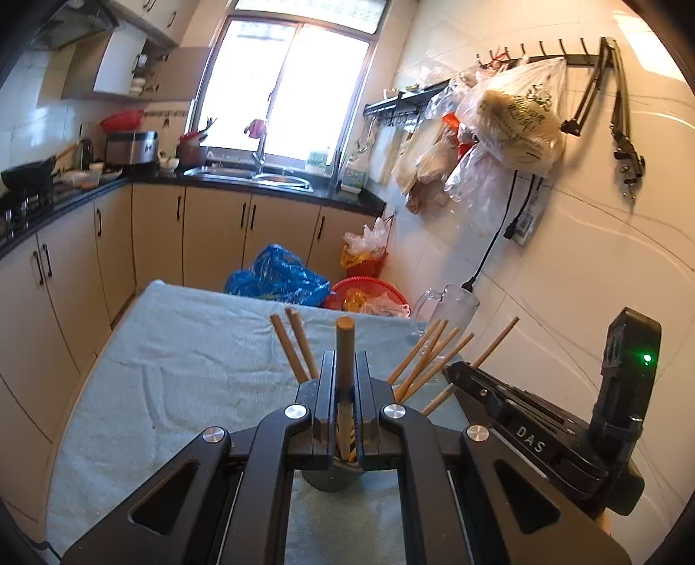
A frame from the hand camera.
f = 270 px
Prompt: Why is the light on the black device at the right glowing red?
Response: It's actually glowing green.

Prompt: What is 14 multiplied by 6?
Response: 84

Prompt: Please compute the straight-line distance between point (321,344) and the red basket at (369,289). (Unit: millimetres) Number only.
Response: 579

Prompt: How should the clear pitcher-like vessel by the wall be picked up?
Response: Gently, by its handle, keeping it upright.

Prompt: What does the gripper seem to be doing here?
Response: Gripping a wooden stick at a container of sticks.

Prompt: Estimate the camera's range to point (402,95). (Unit: millimetres) Number only.
Response: 1022

Prompt: From where this photo was taken, how far away is the red basket at (369,289), in millimetres? Number only.
Response: 1040

Prompt: What is the distance between the camera and the crumpled bright blue bag at (277,276), in millimetres? Number only.
Response: 873

